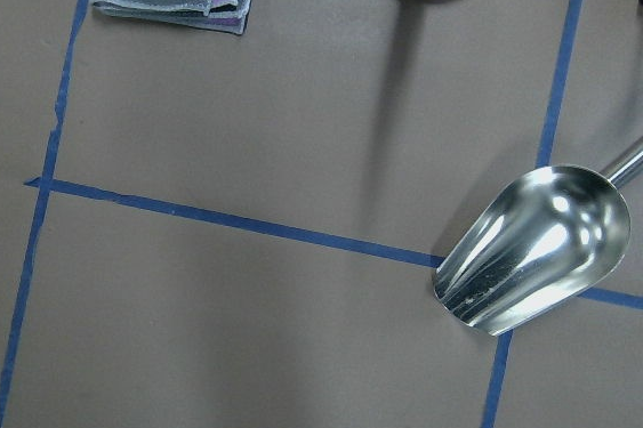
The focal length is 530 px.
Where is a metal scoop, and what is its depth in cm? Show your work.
Position in the image: (553, 235)
Edges: (438, 296), (621, 195)
Size in the image = √((621 − 438)² + (296 − 195)²) = 209 px
Real size ≈ 14.8 cm
Distance from the camera = focal length × real size / size in the image = 530 × 14.8 / 209 = 37.5 cm
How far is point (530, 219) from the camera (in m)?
0.401
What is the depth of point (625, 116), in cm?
42.1
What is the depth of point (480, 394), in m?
0.428
